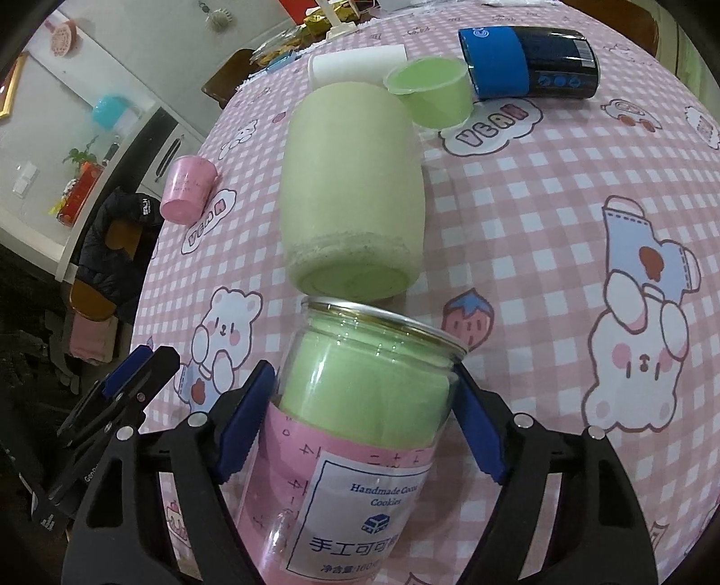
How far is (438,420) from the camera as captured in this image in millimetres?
87

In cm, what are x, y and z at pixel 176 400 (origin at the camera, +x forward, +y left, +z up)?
(20.0, 16.8, -9.9)

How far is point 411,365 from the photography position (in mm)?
82

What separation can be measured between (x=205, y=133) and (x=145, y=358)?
4.782ft

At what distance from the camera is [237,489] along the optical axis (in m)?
0.145

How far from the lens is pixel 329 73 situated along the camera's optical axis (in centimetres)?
18.5

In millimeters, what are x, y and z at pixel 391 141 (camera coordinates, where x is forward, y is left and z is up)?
(113, -15, 69)

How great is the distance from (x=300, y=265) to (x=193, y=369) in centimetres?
16.7

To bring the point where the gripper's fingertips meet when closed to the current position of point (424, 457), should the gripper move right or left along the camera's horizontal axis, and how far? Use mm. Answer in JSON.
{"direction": "right", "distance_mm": 21}

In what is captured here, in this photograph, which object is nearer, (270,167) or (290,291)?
(290,291)

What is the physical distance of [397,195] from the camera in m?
0.107

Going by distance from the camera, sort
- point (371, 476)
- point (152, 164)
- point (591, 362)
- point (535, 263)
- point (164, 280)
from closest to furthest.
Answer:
point (371, 476)
point (591, 362)
point (535, 263)
point (164, 280)
point (152, 164)

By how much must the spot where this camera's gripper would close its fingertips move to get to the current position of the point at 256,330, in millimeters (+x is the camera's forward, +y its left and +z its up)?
(55, 73, 10)

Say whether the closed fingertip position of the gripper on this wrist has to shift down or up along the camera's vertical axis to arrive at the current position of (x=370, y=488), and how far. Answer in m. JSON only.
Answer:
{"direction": "down", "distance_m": 0.024}

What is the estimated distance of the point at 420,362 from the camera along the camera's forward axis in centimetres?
8.4

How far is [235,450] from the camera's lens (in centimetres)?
7.0

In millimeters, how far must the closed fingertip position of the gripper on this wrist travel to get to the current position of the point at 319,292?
42

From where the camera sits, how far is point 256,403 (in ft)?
0.296

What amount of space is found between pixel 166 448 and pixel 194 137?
5.125 feet

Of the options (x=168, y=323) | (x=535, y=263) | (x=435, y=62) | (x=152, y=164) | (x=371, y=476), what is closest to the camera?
(x=371, y=476)

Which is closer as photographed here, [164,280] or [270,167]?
[270,167]

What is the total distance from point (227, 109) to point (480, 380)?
0.636 metres

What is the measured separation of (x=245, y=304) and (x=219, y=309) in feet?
0.108

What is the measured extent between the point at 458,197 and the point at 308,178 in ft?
0.310

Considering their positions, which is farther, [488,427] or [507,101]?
[507,101]

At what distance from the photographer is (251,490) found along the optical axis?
0.078m

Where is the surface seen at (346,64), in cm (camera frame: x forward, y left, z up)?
(18.0, 1.1, 19.8)
